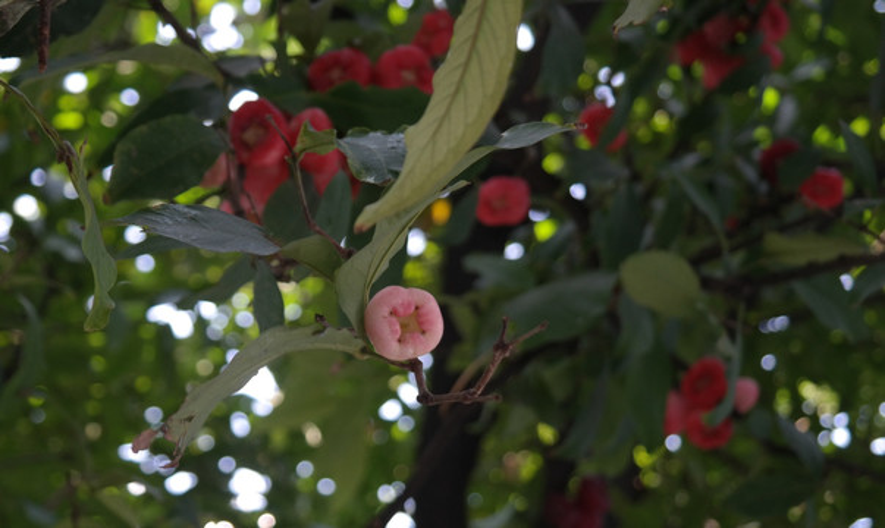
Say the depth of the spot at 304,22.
112.4 cm

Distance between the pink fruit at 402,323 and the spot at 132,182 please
26.9 cm

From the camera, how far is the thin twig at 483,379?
75.4 cm

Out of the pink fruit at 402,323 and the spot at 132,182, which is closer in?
the pink fruit at 402,323

